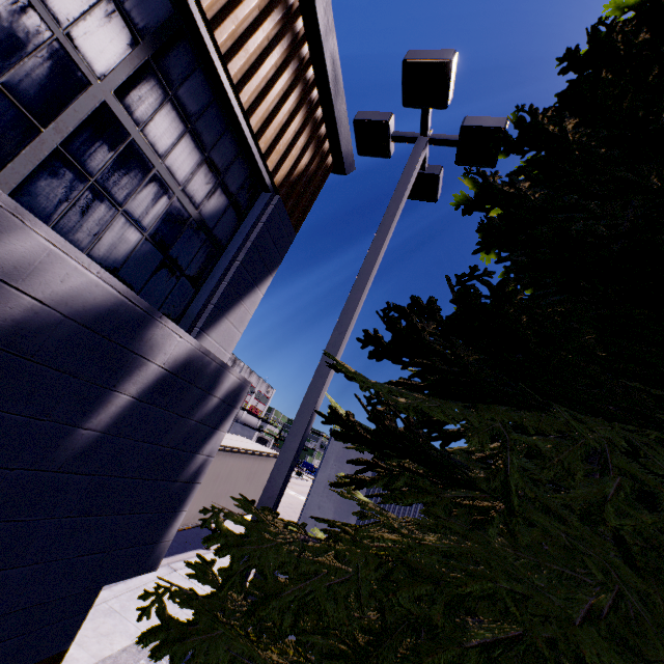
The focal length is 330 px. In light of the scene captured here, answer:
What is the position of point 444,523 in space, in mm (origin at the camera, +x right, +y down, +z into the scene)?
(693, 1179, 2045)

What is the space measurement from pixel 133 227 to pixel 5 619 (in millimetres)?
2158

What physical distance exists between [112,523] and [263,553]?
1.07 m

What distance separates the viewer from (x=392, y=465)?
2.58 meters

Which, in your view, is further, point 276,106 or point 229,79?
point 276,106

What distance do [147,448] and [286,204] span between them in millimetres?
2257

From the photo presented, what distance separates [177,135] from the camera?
2018 millimetres

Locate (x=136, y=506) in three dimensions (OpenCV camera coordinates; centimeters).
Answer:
(-121, 109, 206)

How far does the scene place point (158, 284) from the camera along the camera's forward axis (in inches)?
85.6

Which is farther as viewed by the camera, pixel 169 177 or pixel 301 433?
pixel 301 433

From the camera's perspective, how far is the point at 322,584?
2346mm

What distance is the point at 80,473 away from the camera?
5.42 ft

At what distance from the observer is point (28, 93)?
4.46ft

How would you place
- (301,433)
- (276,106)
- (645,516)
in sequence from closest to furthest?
(645,516) < (276,106) < (301,433)

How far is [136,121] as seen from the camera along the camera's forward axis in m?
1.78

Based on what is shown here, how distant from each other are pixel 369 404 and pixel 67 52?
2154 mm

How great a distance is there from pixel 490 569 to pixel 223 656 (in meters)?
1.85

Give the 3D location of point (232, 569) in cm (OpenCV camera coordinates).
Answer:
(-66, 158, 222)

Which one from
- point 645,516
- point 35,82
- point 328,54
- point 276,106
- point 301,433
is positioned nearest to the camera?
point 35,82

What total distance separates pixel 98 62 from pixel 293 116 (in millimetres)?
1557

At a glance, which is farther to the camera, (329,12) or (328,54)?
(328,54)

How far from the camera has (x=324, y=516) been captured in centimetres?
566

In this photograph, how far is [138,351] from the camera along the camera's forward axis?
5.82ft
